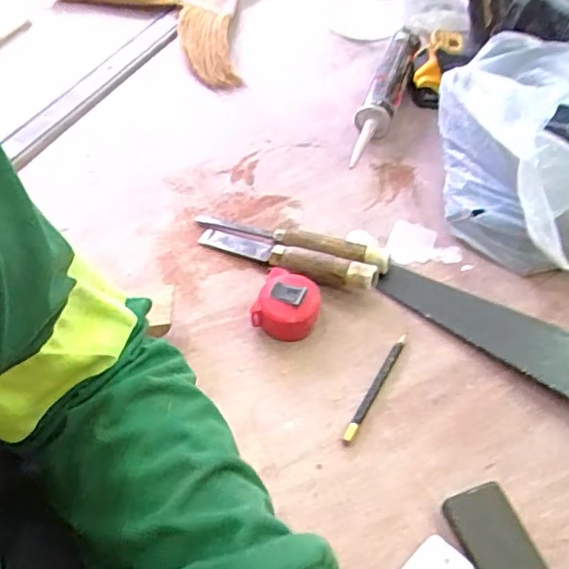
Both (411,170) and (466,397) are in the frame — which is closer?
(466,397)

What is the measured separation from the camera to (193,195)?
757 mm

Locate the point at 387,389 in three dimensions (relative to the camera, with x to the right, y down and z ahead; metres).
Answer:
(0.098, 0.100, 0.582)

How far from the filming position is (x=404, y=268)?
2.236ft

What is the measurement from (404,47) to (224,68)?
10.91 inches

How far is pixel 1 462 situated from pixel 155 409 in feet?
0.446

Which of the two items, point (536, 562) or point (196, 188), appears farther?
point (196, 188)

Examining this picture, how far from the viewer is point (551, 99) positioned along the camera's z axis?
62.7 centimetres

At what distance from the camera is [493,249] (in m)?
0.686

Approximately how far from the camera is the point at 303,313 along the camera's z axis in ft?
1.951

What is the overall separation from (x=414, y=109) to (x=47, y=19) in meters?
0.688

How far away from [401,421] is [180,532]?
318 mm

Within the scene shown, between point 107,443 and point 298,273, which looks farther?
point 298,273

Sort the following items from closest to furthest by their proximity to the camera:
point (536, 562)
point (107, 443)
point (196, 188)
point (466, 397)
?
point (107, 443)
point (536, 562)
point (466, 397)
point (196, 188)

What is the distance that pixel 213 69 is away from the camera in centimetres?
91.6

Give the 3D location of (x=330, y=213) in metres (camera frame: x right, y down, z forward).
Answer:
(0.056, -0.086, 0.737)

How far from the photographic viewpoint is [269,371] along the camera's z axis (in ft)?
1.947

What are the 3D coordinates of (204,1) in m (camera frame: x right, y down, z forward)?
(-0.141, -0.498, 1.064)

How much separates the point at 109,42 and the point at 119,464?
36.83 inches

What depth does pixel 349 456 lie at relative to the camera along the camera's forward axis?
0.543 metres

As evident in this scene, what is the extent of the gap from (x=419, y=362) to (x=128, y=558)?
0.368 meters

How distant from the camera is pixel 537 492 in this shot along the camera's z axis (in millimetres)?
521

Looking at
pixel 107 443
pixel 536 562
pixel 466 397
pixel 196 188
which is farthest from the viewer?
pixel 196 188
